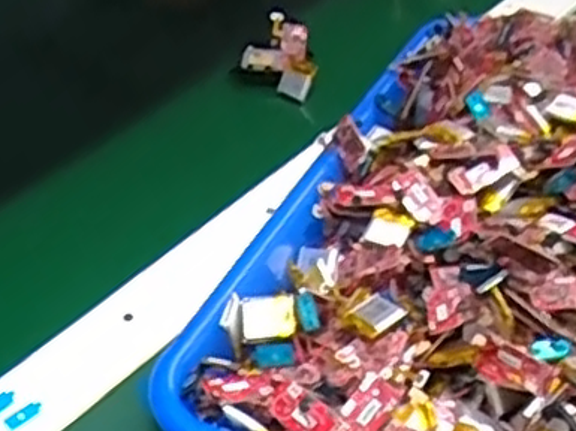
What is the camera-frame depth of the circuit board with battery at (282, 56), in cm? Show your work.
Edge pixels: (245, 47), (311, 87)
True size across the view: about 4.7 cm
Apparent size = sqrt((311 - 245)^2 + (87 - 47)^2) = 77 px
Focal length: about 910 px
Distance from the camera = focal length * true size / apparent size = 910 * 4.7 / 77 = 55.5 cm
